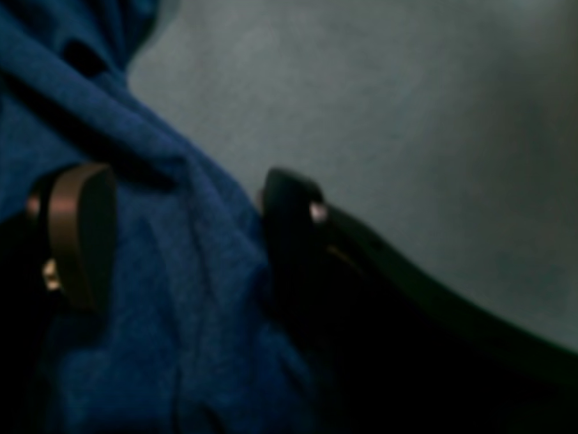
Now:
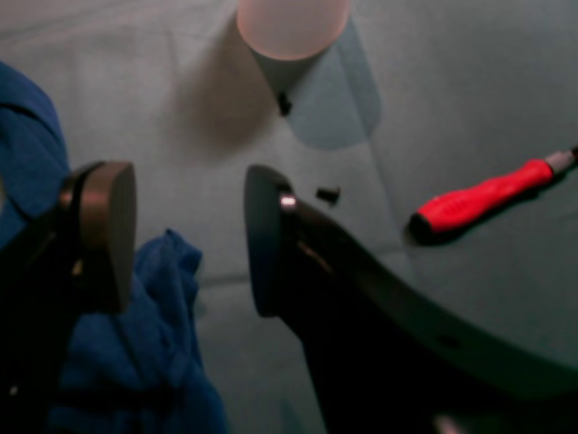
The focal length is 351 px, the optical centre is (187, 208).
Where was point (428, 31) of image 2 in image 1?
out of view
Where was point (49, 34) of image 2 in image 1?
out of view
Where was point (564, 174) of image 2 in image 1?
out of view
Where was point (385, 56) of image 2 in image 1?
out of view
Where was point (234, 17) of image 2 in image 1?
out of view
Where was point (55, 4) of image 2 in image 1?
out of view
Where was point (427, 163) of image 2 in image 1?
out of view
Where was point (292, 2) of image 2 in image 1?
out of view
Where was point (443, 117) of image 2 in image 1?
out of view
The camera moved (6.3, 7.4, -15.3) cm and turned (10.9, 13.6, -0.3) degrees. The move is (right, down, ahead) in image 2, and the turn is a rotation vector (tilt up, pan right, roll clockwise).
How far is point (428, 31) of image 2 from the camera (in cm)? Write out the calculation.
Match in image 1: out of view, so can't triangulate
Depth by eye: about 25.5 cm
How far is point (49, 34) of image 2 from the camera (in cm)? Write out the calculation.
Match in image 1: out of view, so can't triangulate
Depth by eye: about 30.5 cm
